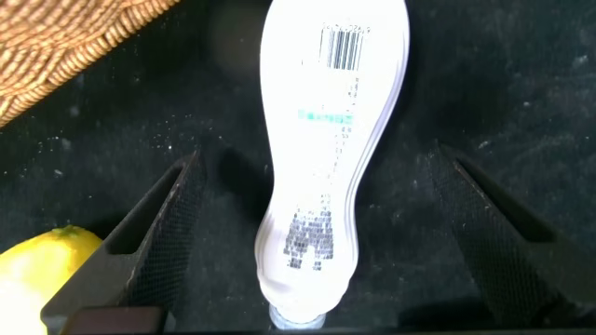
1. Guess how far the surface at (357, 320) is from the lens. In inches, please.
6.4 in
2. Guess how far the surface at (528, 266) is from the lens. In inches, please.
2.7 in
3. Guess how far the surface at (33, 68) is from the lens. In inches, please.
4.3 in
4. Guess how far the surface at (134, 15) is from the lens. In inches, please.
4.5 in
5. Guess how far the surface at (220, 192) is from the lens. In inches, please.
5.7 in
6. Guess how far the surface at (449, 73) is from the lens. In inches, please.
4.8 in
